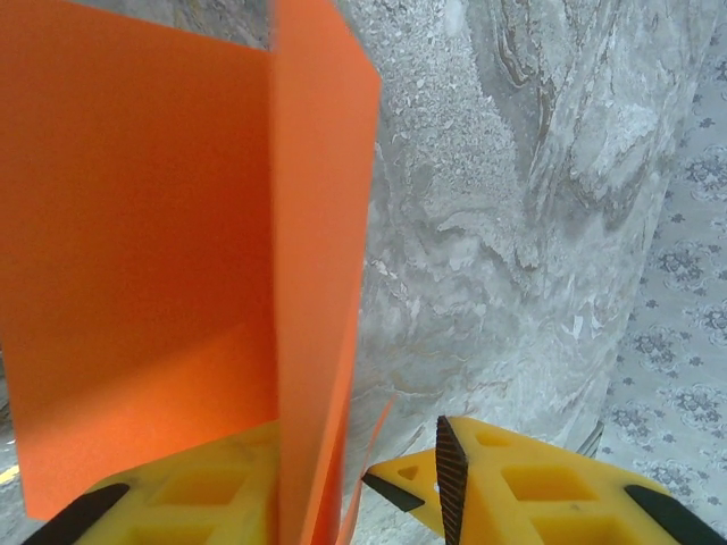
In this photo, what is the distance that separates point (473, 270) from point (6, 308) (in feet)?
0.568

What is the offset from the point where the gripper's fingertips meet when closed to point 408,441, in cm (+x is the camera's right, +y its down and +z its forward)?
(1.7, 4.4, 11.5)

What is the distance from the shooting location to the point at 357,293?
5.94 inches

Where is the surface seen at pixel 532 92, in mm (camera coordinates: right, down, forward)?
(76, -84, 205)

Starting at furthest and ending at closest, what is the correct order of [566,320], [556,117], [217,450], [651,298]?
[651,298], [566,320], [556,117], [217,450]

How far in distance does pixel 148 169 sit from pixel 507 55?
0.153 m

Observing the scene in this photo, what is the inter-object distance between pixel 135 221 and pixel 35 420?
44 mm

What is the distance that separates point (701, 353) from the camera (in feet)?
1.811

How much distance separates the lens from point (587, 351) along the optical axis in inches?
17.27

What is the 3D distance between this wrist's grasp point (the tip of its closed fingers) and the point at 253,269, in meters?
0.049

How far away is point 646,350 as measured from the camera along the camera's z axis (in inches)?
23.20

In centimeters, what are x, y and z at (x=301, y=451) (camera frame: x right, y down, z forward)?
(-1.2, 3.3, 8.1)

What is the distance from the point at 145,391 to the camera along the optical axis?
101mm

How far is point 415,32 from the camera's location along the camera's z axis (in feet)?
0.451

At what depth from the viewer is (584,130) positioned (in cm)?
26.7

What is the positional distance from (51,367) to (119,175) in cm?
4.0

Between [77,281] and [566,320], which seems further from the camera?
[566,320]

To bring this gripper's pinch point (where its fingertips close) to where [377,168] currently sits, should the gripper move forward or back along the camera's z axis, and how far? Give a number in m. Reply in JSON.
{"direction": "forward", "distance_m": 0.049}

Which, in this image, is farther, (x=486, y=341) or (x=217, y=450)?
(x=486, y=341)

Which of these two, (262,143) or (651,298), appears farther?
(651,298)

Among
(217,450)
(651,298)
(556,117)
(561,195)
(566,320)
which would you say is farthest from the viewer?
(651,298)

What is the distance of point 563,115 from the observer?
23.9cm

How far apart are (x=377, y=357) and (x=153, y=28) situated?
125 millimetres

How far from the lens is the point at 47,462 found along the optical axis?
0.297 feet

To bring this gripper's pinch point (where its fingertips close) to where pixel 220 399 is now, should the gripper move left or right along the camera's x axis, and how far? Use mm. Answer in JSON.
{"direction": "left", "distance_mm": 40}

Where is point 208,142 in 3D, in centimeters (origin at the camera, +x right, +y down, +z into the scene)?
(-3.4, -2.8, 9.4)

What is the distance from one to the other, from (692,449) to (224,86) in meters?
0.710
